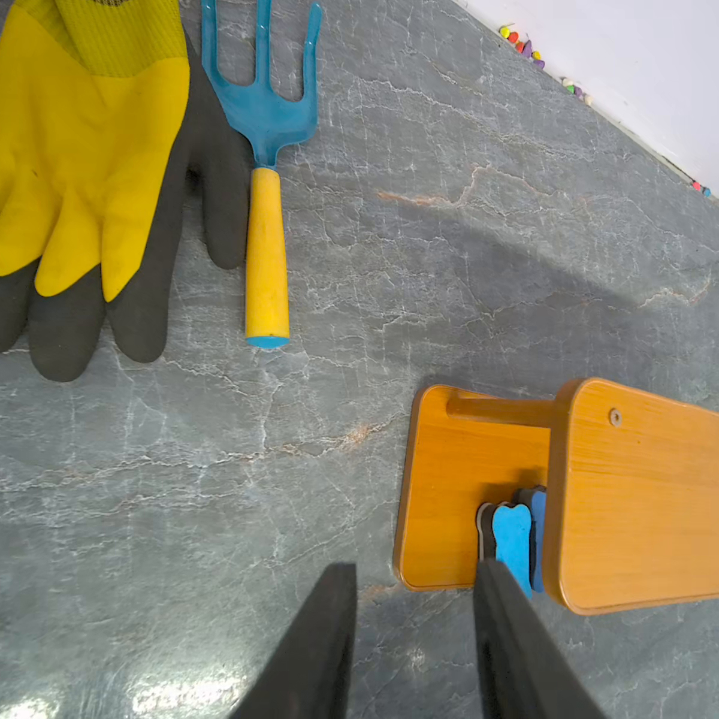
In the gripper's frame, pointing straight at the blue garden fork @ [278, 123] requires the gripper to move up.
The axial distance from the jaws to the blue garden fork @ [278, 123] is 23.3 cm.
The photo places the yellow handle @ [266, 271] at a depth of 23.7 cm.
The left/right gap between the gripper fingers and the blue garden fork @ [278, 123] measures 8.3 cm to the left.
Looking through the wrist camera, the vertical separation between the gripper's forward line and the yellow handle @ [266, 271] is 2.2 cm up.
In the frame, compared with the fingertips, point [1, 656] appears lower.
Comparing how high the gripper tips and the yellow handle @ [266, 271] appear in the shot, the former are lower.
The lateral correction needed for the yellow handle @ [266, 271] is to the left.
